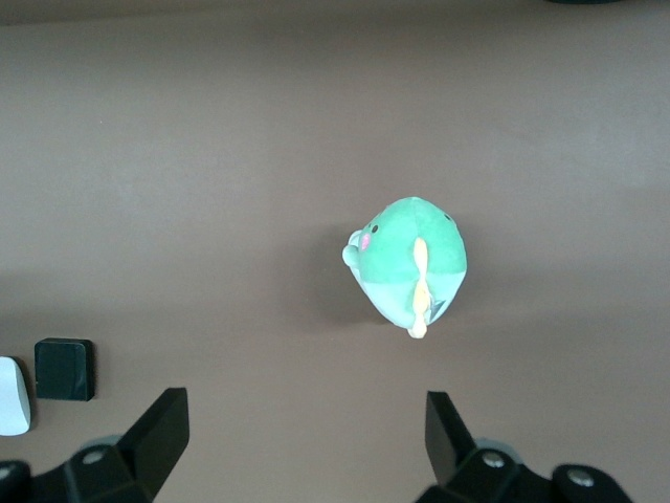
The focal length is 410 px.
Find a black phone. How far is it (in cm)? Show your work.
Location: (63, 369)
Opposite edges: (64, 339), (64, 399)
Size in the image = 399 - 339 = 60 px
Real size ≈ 8.7 cm
Distance = focal length * real size / size in the image = 410 * 8.7 / 60 = 59.4 cm
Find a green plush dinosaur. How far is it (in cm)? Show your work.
Location: (410, 263)
Opposite edges: (376, 216), (449, 306)
Size in the image = sqrt((449 - 376)^2 + (306 - 216)^2) = 116 px
Real size ≈ 10.8 cm
Distance = focal length * real size / size in the image = 410 * 10.8 / 116 = 38.2 cm
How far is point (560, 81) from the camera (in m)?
0.512
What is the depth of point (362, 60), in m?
0.516
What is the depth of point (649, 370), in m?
0.547
